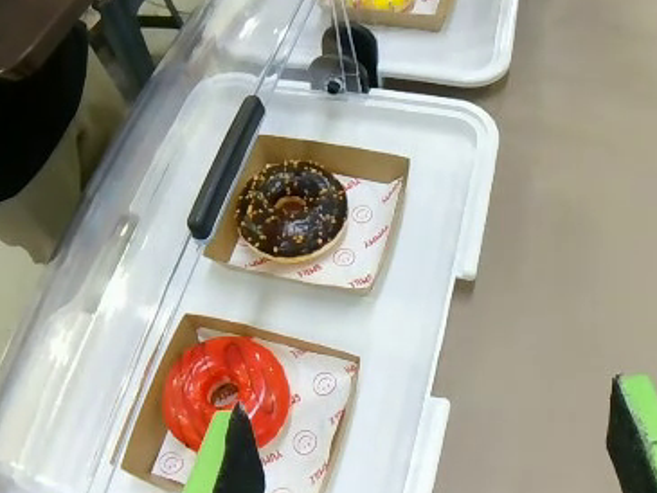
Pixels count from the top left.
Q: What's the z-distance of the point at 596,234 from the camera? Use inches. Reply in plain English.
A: From the viewpoint of this photo, the point at 596,234 is 20.5 inches away.
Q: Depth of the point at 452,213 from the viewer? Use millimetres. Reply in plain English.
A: In this image, the depth of the point at 452,213 is roughly 539 millimetres.
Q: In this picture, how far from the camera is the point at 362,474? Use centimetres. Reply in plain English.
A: The distance from the camera to the point at 362,474 is 44.0 centimetres.
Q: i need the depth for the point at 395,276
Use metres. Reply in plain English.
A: Seen from the camera, the point at 395,276 lies at a depth of 0.516 metres.
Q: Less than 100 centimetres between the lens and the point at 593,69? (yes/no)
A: yes
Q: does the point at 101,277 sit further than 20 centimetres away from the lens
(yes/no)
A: yes
